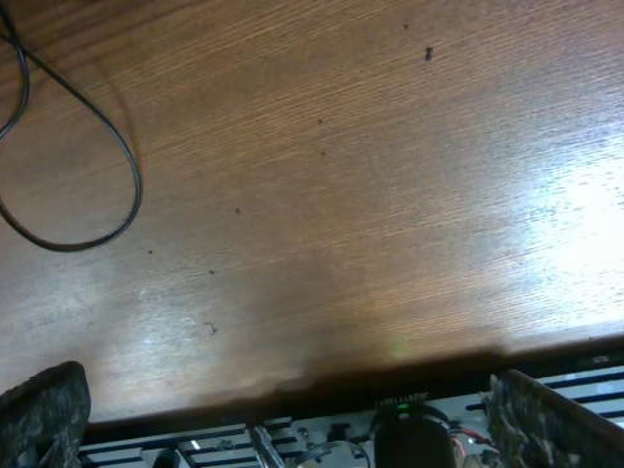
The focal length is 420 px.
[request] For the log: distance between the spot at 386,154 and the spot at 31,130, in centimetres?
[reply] Straight line: 25.6 centimetres.
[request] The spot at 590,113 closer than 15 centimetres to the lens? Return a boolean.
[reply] False
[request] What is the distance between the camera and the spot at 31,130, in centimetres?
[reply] Estimated at 29.9 centimetres.
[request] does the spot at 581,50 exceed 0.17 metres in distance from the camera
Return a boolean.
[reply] True
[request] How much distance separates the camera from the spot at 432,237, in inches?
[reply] I'd say 11.9 inches.
